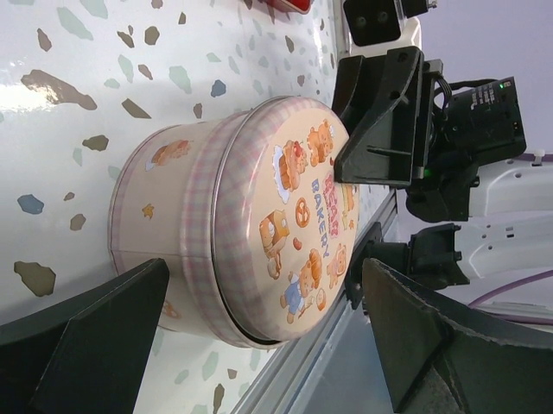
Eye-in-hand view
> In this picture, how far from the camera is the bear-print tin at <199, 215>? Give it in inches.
Estimated at 5.6 inches.
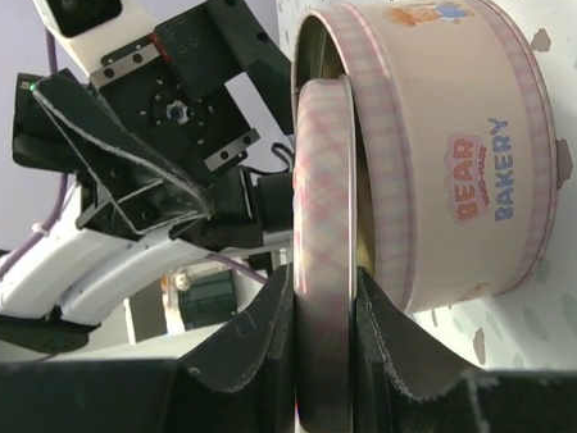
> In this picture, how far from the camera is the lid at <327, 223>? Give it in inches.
Estimated at 4.6 inches.
